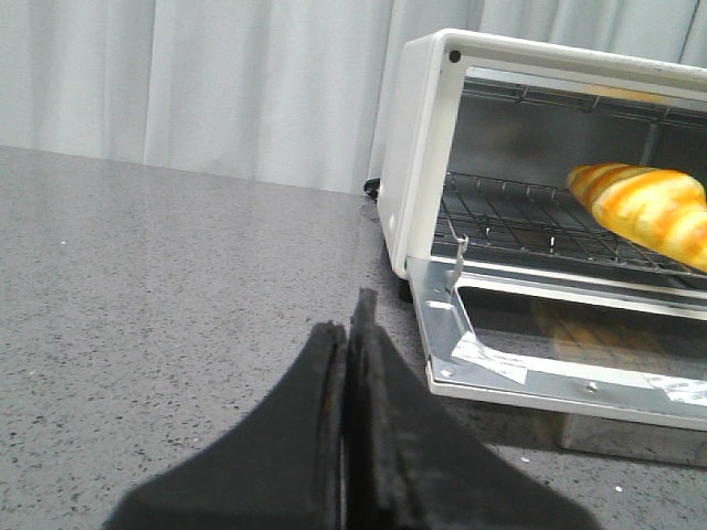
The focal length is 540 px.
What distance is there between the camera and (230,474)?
0.202 ft

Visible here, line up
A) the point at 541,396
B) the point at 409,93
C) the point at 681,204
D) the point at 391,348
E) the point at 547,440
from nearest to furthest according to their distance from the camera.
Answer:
1. the point at 391,348
2. the point at 541,396
3. the point at 547,440
4. the point at 681,204
5. the point at 409,93

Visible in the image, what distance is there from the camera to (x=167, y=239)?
19.74 inches

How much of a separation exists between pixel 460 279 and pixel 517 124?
29.3cm

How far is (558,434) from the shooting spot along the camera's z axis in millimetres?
284

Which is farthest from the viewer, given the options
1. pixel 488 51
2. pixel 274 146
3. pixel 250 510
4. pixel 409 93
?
pixel 274 146

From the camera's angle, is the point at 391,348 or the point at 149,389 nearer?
the point at 391,348

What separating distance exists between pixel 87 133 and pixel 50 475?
630 mm

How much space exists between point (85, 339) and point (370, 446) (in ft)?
0.941

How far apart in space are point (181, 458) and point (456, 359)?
139 mm

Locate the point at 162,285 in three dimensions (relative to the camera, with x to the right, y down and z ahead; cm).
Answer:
(-14.2, 3.3, 40.3)

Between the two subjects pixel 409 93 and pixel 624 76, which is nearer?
pixel 624 76

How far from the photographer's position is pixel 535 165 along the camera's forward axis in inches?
24.79

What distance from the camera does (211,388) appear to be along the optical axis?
0.289 meters

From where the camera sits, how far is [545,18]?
0.719 meters

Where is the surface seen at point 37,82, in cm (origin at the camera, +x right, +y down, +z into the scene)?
(-41.9, -20.9, 72.1)

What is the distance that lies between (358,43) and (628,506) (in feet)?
2.056

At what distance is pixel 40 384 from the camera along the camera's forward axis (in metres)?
0.271

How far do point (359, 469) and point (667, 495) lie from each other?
245 millimetres

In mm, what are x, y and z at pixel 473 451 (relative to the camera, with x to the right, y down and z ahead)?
(15, 27, 71)

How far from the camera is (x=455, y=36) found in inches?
13.80

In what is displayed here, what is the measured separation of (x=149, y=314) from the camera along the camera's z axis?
1.172 feet

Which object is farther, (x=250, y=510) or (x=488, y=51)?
(x=488, y=51)
